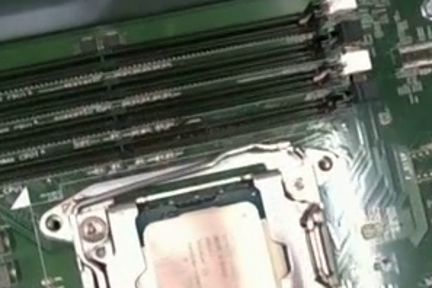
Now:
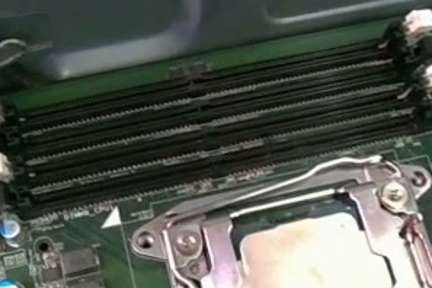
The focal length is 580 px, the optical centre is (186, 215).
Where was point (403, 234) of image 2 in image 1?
[303, 222]
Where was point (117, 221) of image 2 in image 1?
[26, 202]
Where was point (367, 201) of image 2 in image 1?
[271, 189]
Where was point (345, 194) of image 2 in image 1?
[251, 181]
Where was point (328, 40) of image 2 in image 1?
[249, 9]
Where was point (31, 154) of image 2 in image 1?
out of view
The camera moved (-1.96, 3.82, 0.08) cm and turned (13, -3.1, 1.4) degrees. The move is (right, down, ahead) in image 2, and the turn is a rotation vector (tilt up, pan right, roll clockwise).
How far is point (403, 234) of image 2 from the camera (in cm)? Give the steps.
Match in image 1: (303, 222)
Lens distortion: small
With the camera's turn undone = (303, 222) rotated by (-13, 3.1, -1.4) degrees = (342, 354)
Disparity in y = 354 - 234 = 120 px
Pixels from centre = 354 - 215 = 139 px
Depth = (focal length * move down - pixels from centre * move ahead) / disparity = (580 * 3.82 - 139 * 0.08) / 120 = (2215.6 - 11.12) / 120 = 2204.48 / 120 = 18.4 cm
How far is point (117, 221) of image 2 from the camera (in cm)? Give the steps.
Match in image 1: (26, 202)
Lens distortion: small
With the camera's turn undone = (26, 202) rotated by (-13, 3.1, -1.4) degrees = (58, 338)
Disparity in y = 338 - 221 = 117 px
Pixels from centre = 338 - 215 = 123 px
Depth = (focal length * move down - pixels from centre * move ahead) / disparity = (580 * 3.82 - 123 * 0.08) / 117 = (2215.6 - 9.84) / 117 = 2205.76 / 117 = 18.9 cm
